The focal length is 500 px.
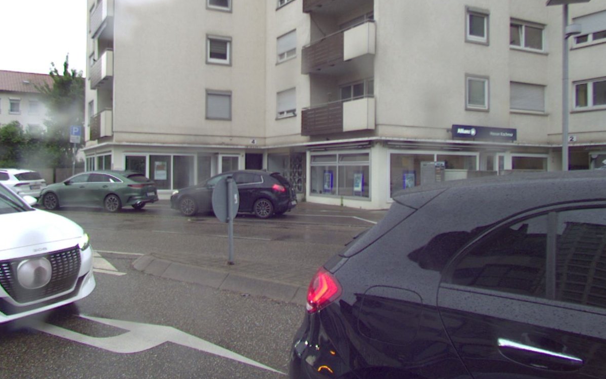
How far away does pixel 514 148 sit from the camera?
2317 cm

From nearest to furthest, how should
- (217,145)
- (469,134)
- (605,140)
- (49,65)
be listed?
(469,134) < (605,140) < (217,145) < (49,65)

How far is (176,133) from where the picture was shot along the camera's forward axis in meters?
24.2

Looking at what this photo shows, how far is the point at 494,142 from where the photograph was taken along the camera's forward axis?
865 inches

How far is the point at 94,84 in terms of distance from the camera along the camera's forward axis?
990 inches

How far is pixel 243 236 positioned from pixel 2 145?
98.2 feet

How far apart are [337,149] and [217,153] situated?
23.0ft

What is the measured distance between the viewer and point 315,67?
72.4ft

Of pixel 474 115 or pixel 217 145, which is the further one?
pixel 217 145

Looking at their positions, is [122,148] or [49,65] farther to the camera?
[49,65]

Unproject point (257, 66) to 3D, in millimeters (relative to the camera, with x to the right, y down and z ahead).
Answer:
(-2471, -6377, 26468)

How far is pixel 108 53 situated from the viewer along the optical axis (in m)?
22.5

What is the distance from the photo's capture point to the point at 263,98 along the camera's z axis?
26707 mm

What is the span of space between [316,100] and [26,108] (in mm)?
41204

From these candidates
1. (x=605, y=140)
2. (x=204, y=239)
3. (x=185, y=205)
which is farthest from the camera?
(x=605, y=140)

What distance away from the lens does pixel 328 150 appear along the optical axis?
21.9m

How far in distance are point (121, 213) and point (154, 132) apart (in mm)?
7402

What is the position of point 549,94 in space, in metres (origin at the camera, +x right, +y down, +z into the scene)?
(11.21, -4.28, 24.35)

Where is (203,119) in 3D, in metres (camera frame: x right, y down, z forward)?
(-5.01, -3.44, 24.94)

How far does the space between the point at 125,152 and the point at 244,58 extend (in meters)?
7.87

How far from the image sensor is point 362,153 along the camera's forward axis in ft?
65.5

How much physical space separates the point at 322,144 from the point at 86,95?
55.1 feet

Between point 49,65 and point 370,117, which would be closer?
point 370,117
